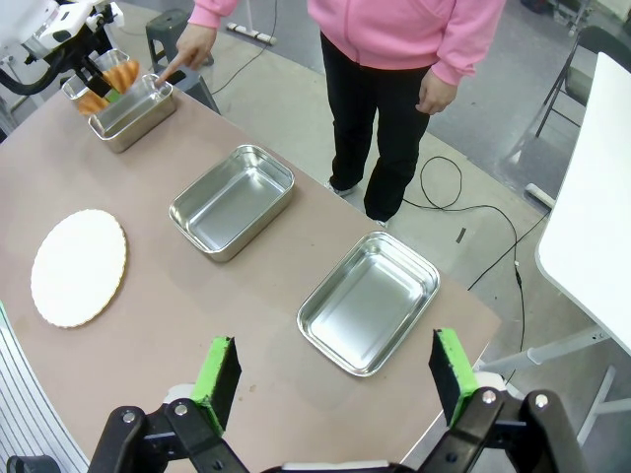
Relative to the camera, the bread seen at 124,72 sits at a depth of 55 cm.
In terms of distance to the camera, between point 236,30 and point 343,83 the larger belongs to point 236,30.
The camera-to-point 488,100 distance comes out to 199 cm.
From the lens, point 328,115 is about 192 cm away.
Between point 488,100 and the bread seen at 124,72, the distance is 216 cm.
